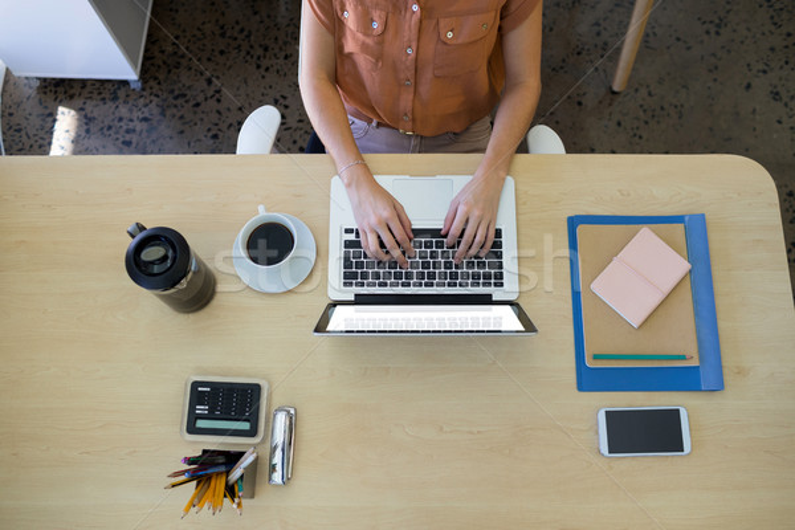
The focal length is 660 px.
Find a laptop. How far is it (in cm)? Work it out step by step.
Pixel: (425, 273)
Opposite edges: (330, 268), (518, 276)
Span in pixels = sqrt((518 - 330)^2 + (276 - 268)^2) = 188 px
Real span ≈ 32.5 cm
Depth = focal length * real span / span in pixels = 660 * 32.5 / 188 = 114.1 cm
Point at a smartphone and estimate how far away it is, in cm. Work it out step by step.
Pixel: (644, 431)
Opposite edges: (599, 431), (689, 431)
Span in pixels = 689 - 599 = 90 px
Real span ≈ 14.8 cm
Depth = focal length * real span / span in pixels = 660 * 14.8 / 90 = 108.5 cm
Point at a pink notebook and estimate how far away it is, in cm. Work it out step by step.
Pixel: (640, 277)
Opposite edges: (611, 306), (669, 247)
Span in pixels = sqrt((669 - 611)^2 + (306 - 247)^2) = 83 px
Real span ≈ 14.4 cm
Depth = focal length * real span / span in pixels = 660 * 14.4 / 83 = 114.5 cm
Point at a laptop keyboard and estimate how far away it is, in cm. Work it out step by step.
Pixel: (422, 265)
Opposite edges: (342, 263), (502, 266)
Span in pixels = sqrt((502 - 342)^2 + (266 - 263)^2) = 160 px
Real span ≈ 27.9 cm
Depth = focal length * real span / span in pixels = 660 * 27.9 / 160 = 115.1 cm
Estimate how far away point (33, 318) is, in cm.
114.4
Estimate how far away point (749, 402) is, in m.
1.096
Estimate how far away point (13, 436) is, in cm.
109.2
